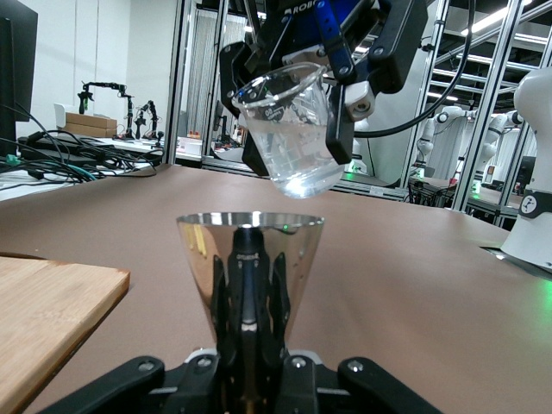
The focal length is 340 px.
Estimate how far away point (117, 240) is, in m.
0.453
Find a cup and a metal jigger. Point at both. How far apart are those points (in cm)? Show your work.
Cup: at (282, 103), depth: about 22.2 cm
Metal jigger: at (250, 259), depth: about 10.4 cm
Gap across the image: about 8.7 cm
Depth gap = 22.2 - 10.4 = 11.8 cm
Distance = sqrt(gap across the image^2 + depth gap^2) = sqrt(8.7^2 + 11.8^2) = 14.7 cm
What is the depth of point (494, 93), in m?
1.256
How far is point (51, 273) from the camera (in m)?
0.298
